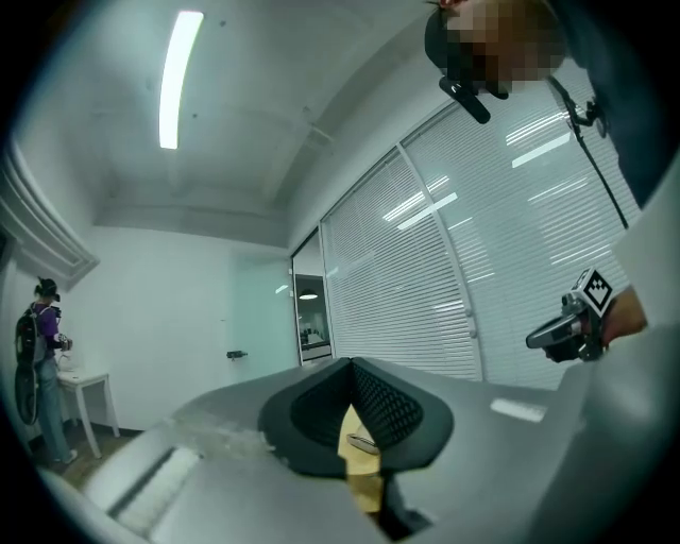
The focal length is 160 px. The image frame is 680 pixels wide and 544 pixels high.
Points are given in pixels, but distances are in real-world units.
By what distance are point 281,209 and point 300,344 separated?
7.127ft

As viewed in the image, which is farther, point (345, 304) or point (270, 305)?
point (270, 305)

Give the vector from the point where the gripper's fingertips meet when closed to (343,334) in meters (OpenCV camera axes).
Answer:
(0.012, 0.462, 1.181)

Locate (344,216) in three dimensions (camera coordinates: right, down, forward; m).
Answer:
(0.032, -0.535, 1.457)

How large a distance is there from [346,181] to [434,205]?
92.3 centimetres

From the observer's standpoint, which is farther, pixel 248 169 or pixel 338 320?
pixel 248 169

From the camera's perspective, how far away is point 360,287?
3.968ft

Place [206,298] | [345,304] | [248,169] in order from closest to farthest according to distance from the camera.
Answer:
[345,304], [206,298], [248,169]

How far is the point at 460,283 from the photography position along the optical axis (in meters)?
0.66

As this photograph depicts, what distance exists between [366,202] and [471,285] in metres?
0.98

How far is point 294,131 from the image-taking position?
149.2cm

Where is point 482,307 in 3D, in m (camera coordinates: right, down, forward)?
(0.635, 0.156, 0.573)

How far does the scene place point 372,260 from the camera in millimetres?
1143

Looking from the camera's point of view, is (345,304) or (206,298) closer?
(345,304)

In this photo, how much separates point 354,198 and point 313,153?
46.36 inches

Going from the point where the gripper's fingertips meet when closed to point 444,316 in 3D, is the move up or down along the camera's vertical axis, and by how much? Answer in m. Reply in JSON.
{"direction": "down", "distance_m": 0.164}

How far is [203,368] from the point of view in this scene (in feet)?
4.16

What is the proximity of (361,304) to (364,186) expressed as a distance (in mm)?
985

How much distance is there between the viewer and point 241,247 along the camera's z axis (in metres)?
1.96

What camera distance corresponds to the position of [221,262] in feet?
5.72

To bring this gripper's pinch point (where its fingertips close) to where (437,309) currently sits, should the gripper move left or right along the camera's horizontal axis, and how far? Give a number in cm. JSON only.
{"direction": "right", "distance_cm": 48.5}

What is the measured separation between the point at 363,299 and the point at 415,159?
3.438ft

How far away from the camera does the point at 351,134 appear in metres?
1.44

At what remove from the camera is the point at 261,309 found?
188.9cm

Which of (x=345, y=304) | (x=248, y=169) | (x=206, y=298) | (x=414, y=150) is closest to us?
(x=414, y=150)

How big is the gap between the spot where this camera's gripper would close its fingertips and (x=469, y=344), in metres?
0.80

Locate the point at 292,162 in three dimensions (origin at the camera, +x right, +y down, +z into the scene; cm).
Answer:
(-67.3, -153.9, 191.0)
